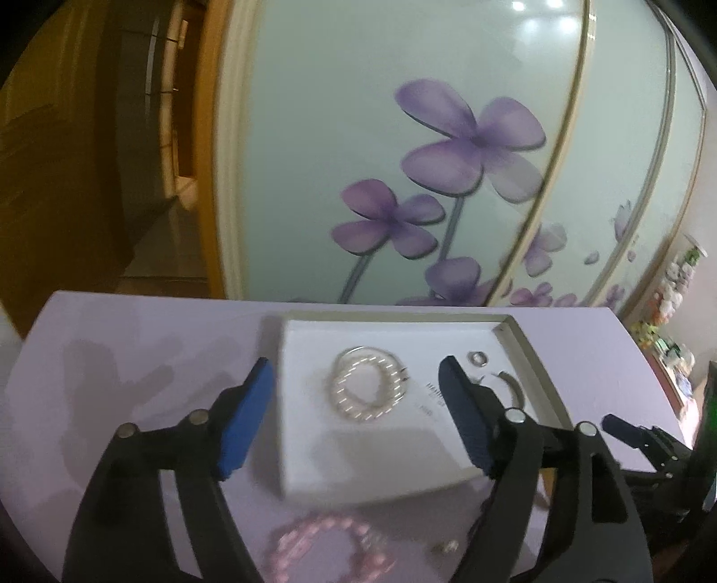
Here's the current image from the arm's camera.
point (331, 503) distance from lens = 16.0 cm
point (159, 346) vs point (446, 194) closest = point (159, 346)
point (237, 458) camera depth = 6.9 cm
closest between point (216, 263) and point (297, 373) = point (297, 373)
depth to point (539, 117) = 47.0 cm
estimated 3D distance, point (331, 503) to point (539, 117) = 82.5 cm
